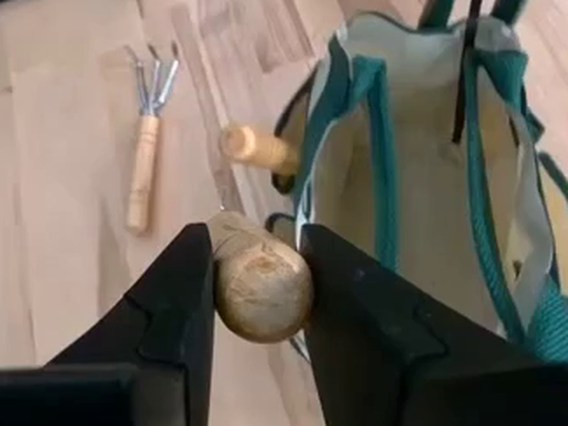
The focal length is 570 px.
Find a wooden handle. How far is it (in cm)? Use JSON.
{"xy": [151, 123], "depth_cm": 45.1}
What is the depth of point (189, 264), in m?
0.085
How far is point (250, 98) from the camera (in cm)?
44.9
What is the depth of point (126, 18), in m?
0.514
